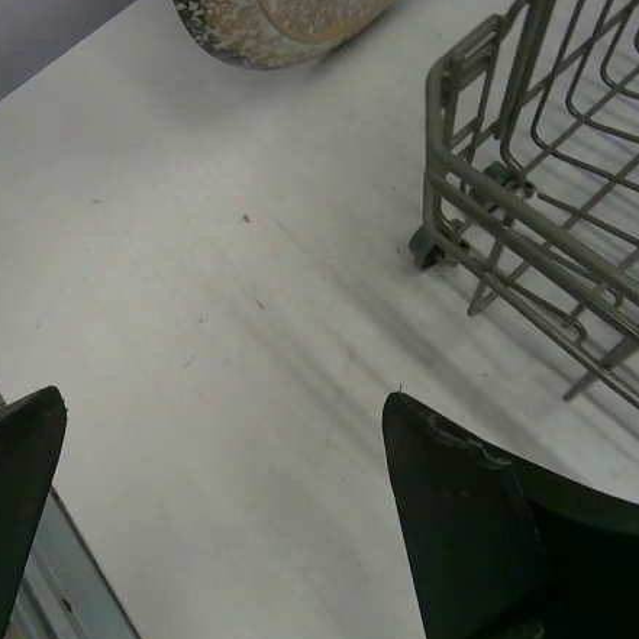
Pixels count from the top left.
For alignment with the speckled plate near x=249, y=26, what lateral step should the arm take? Report lengths in inches. -> 0.3 inches to the right
How far ahead of the fingertips is the speckled plate near x=249, y=26, measured along the gripper's pointing direction? Report lengths in inches. -> 9.6 inches
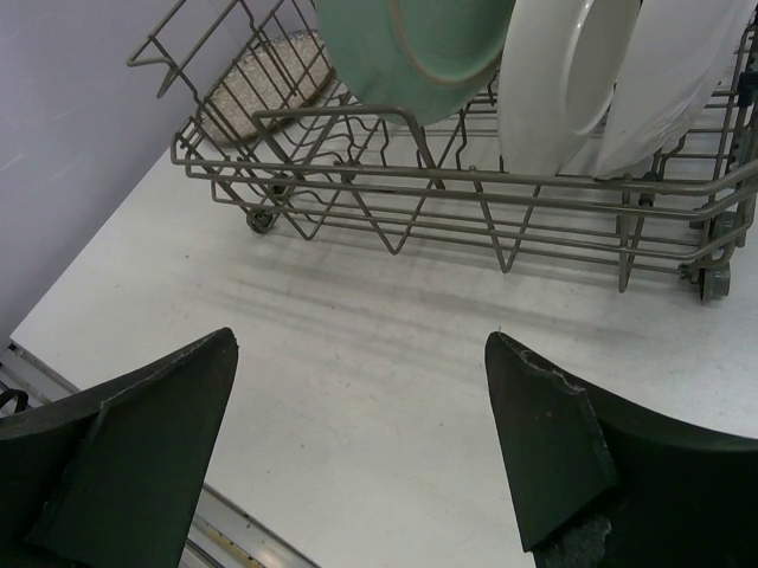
For alignment with the plate near x=564, y=50, what lateral step should the arm take? Report lengths in inches. -> 4.8 inches to the right
How far ahead of the fingertips is the plate near x=564, y=50, measured along the gripper's pointing direction? Report lengths in inches. -> 8.7 inches
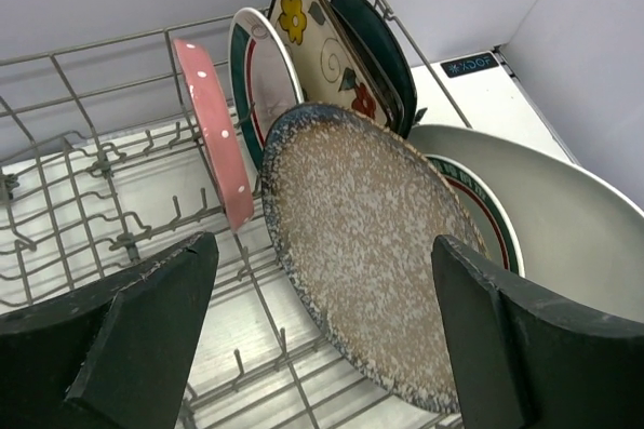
For alignment with the rack near x=97, y=197, what lateral step should the arm take? Report lengths in inches. -> 10.8 inches to the left
How far ahead of the fingertips is the speckled plate near x=357, y=204, measured along the gripper's pointing direction? Report lengths in inches. -> 4.9 inches
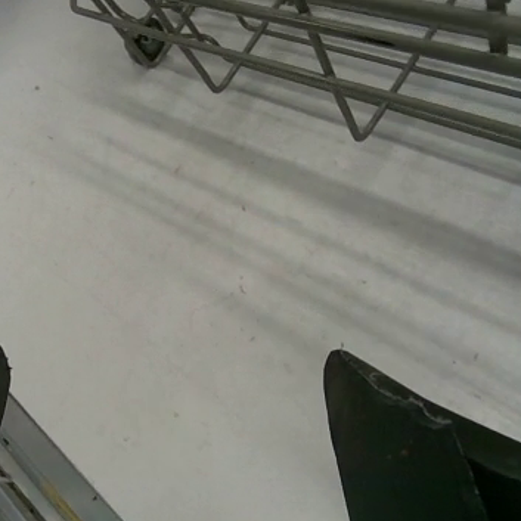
For alignment with the rack near x=229, y=8, what lateral step should the arm take? Report lengths in inches. -> 0.9 inches to the right
How far ahead of the fingertips is the rack near x=229, y=8, measured along the gripper's pointing direction? Report lengths in inches. -> 7.2 inches
